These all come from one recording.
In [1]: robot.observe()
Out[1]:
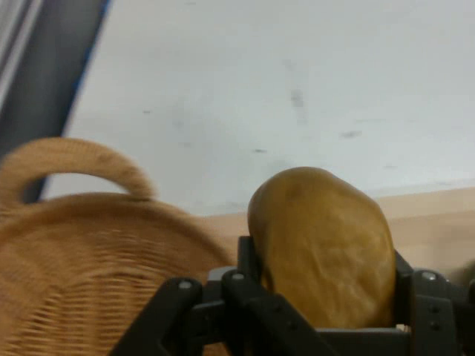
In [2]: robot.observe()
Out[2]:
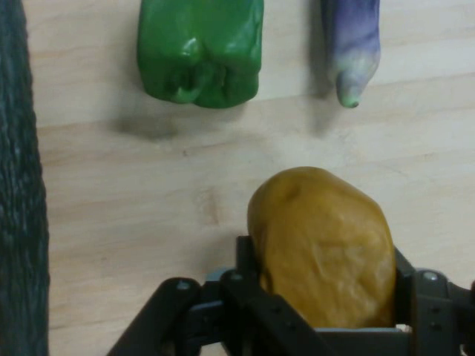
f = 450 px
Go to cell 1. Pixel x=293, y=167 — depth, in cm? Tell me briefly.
41.1cm or so.

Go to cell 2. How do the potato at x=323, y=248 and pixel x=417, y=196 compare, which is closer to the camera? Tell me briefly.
It's the potato at x=323, y=248.

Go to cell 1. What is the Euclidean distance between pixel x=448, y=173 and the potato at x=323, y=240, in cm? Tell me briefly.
About 30.2cm apart.

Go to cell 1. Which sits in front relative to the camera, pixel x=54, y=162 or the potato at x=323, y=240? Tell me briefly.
The potato at x=323, y=240 is closest.

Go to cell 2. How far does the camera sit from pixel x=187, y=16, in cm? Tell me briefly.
Somewhere near 21.1cm.

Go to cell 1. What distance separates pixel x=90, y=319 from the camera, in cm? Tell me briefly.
Maybe 35.5cm.

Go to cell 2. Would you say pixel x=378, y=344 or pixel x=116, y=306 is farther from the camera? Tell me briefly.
Pixel x=116, y=306 is the farther one.

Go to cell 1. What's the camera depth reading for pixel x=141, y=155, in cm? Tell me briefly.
42.5cm, roughly.

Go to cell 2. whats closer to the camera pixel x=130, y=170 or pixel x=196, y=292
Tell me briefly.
Pixel x=196, y=292, by the look of it.

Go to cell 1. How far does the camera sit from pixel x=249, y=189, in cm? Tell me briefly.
40.5cm, roughly.

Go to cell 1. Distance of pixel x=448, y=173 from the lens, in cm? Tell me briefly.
Roughly 39.8cm.

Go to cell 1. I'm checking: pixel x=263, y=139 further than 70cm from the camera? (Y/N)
N

